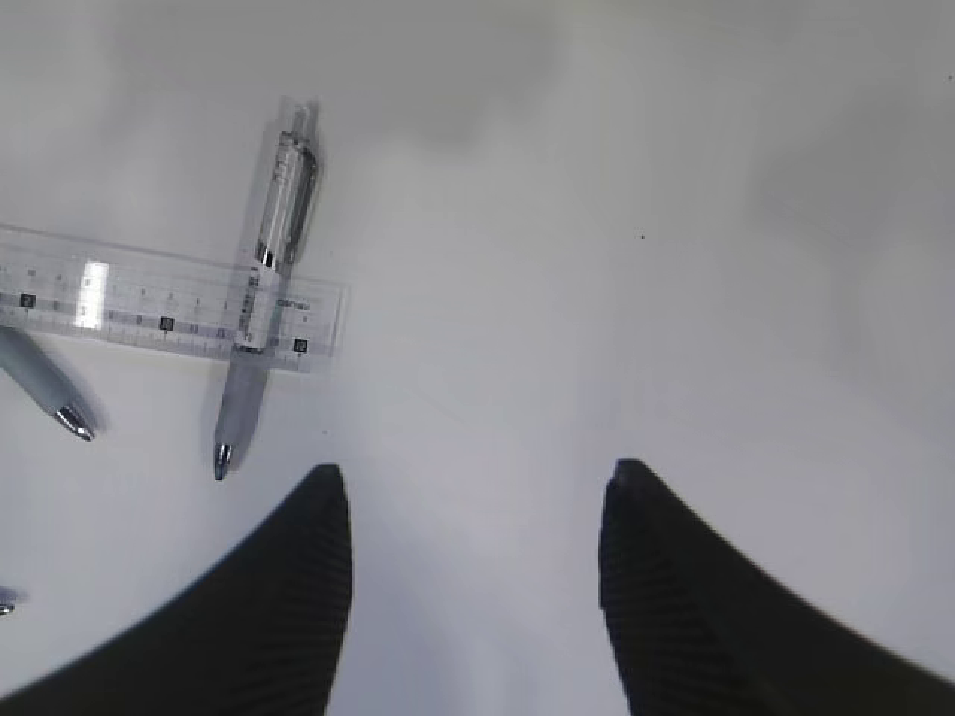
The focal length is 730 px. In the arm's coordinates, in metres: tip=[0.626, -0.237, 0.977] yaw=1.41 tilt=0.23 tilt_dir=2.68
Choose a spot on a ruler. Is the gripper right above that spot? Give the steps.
Ruler: at (64, 284)
Spot straight below the gripper: (434, 299)
Gap right in the image ≈ -0.138 m
Gap up in the image ≈ 0.010 m
Image right, in the arm's axes = (cos(yaw), sin(yaw)) = (cos(1.41), sin(1.41)) = (0.160, 0.987)
Image up, in the arm's axes = (-sin(yaw), cos(yaw)) = (-0.987, 0.160)
Move = gap right * image right + gap up * image up = -0.138 * (0.160, 0.987) + 0.010 * (-0.987, 0.160) = (-0.032, -0.135) m
New position = tip + move = (0.626, -0.237) + (-0.032, -0.135) = (0.594, -0.372) m
Distance to move = sqrt((-0.032)^2 + (-0.135)^2) = 0.139 m
Lined up (within 0.02 m)? 0.139 >= 0.02, so no
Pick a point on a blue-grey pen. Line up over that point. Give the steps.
Blue-grey pen: at (293, 182)
Spot straight below the gripper: (434, 299)
Gap right in the image ≈ -0.053 m
Gap up in the image ≈ 0.047 m
Image right, in the arm's axes = (cos(yaw), sin(yaw)) = (cos(1.41), sin(1.41)) = (0.160, 0.987)
Image up, in the arm's axes = (-sin(yaw), cos(yaw)) = (-0.987, 0.160)
Move = gap right * image right + gap up * image up = -0.053 * (0.160, 0.987) + 0.047 * (-0.987, 0.160) = (-0.055, -0.045) m
New position = tip + move = (0.626, -0.237) + (-0.055, -0.045) = (0.571, -0.282) m
Distance to move = sqrt((-0.055)^2 + (-0.045)^2) = 0.071 m
Lined up to begin with (within 0.02 m)? 0.071 >= 0.02, so no
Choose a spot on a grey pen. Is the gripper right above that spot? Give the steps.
Grey pen: at (24, 361)
Spot straight below the gripper: (434, 299)
Gap right in the image ≈ -0.155 m
Gap up in the image ≈ -0.019 m
Image right, in the arm's axes = (cos(yaw), sin(yaw)) = (cos(1.41), sin(1.41)) = (0.160, 0.987)
Image up, in the arm's axes = (-sin(yaw), cos(yaw)) = (-0.987, 0.160)
Move = gap right * image right + gap up * image up = -0.155 * (0.160, 0.987) + (-0.019) * (-0.987, 0.160) = (-0.006, -0.156) m
New position = tip + move = (0.626, -0.237) + (-0.006, -0.156) = (0.620, -0.393) m
Distance to move = sqrt((-0.006)^2 + (-0.156)^2) = 0.156 m
Lined up (within 0.02 m)? 0.156 >= 0.02, so no
